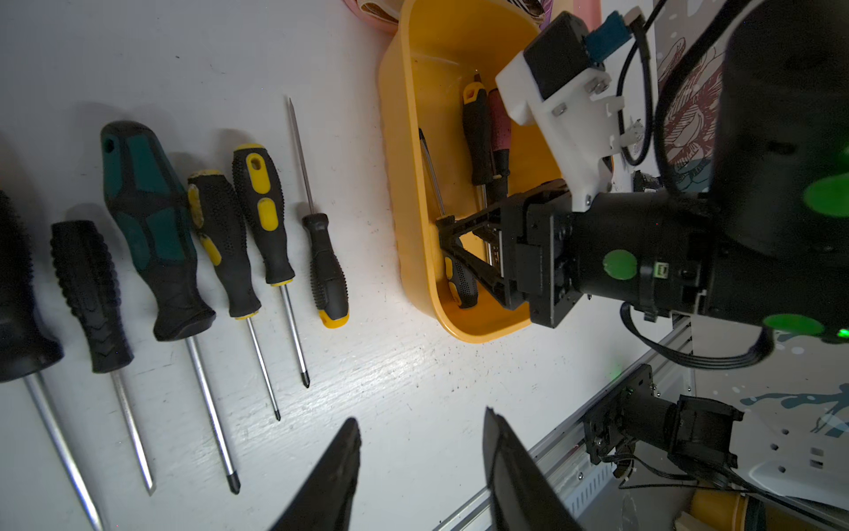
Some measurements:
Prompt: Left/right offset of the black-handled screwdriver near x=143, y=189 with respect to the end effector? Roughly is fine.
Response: left by 0.14m

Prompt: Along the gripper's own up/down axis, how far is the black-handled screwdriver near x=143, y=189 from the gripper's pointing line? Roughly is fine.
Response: up by 0.05m

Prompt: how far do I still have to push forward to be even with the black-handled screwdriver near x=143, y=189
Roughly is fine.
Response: ~0.08m

